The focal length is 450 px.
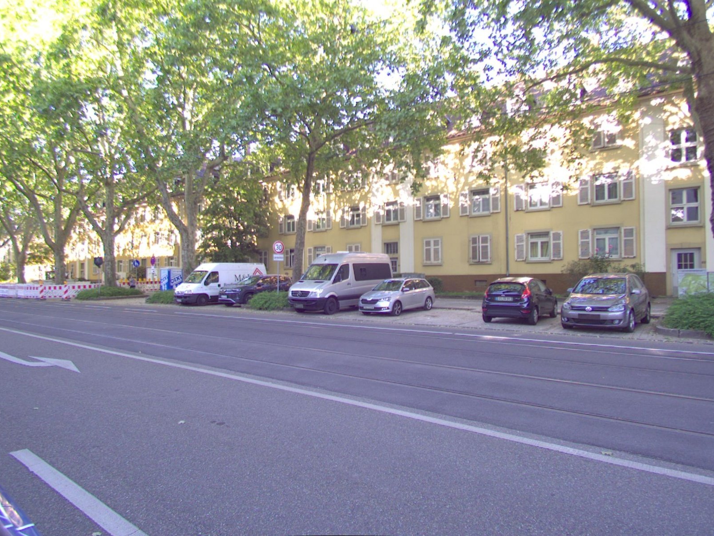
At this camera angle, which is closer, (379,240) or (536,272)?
(536,272)

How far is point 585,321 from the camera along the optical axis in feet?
40.5

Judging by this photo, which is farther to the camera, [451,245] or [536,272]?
[451,245]

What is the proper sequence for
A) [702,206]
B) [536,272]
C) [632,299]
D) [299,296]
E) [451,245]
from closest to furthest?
[632,299] < [299,296] < [702,206] < [536,272] < [451,245]

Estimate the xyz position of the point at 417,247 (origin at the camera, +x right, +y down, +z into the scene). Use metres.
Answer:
(4.19, -1.37, 31.12)

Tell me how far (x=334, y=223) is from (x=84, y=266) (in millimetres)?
45748

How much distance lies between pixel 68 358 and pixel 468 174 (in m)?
25.4

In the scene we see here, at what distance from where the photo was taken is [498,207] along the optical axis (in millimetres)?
27695

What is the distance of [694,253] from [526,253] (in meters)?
7.79

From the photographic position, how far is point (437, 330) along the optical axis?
41.6 ft

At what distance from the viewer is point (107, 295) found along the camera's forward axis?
3258cm

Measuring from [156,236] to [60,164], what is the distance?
42.4 feet

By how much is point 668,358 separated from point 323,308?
12.2m

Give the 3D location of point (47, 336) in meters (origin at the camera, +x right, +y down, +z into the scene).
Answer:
(-8.23, 1.75, 11.55)

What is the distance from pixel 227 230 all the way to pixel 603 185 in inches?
1082

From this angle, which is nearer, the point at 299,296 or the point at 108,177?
the point at 299,296

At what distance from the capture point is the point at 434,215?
30.7m

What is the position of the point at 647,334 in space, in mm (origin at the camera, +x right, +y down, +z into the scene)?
(7554, 1672, 11871)

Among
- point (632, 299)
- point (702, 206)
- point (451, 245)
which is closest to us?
point (632, 299)

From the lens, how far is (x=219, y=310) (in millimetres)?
22163

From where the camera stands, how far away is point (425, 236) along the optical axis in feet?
101

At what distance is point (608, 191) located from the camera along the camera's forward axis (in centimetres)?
2451

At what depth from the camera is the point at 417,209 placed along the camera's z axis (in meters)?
31.0
